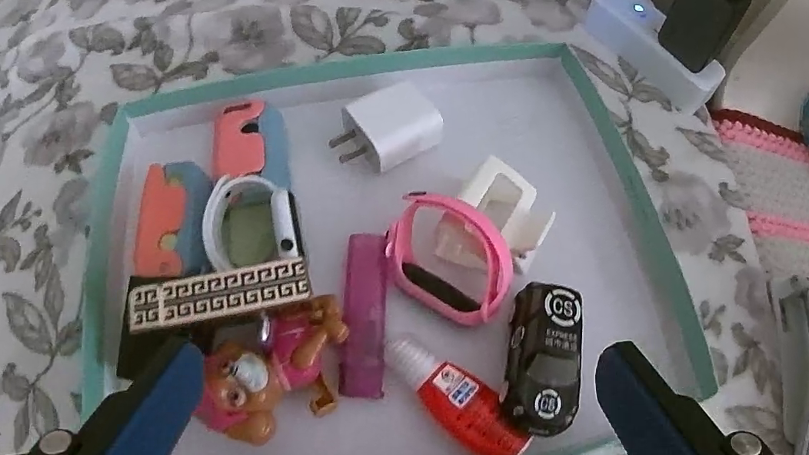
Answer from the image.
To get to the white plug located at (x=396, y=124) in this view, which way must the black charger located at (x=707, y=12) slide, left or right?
left
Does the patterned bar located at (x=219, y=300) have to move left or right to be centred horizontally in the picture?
right
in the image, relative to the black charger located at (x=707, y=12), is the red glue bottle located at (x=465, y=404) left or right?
left
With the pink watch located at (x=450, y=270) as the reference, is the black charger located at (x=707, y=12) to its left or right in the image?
right
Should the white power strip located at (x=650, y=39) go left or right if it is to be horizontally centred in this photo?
left
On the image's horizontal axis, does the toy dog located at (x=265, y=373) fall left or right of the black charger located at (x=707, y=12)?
left
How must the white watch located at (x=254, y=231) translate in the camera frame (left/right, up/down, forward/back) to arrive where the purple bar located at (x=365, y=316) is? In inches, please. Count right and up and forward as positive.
(+2.2, -1.5, -0.7)
